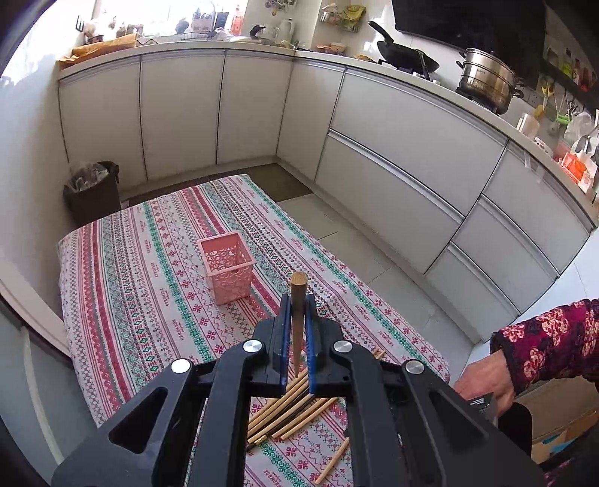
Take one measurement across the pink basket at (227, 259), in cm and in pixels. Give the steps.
Actual size ≈ 11.3 cm
Opposite edges: (222, 234), (238, 298)
Apparent size = √((238 - 222)² + (298 - 234)²) = 66 px
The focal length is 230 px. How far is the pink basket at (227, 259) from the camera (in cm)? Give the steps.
Depth = focal length × actual size / apparent size = 230 × 11.3 / 66 = 39.4 cm
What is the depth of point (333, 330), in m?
0.09
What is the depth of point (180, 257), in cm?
43.0
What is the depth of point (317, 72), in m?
0.90
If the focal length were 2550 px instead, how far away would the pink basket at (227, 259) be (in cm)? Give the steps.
Depth = focal length × actual size / apparent size = 2550 × 11.3 / 66 = 436.6 cm
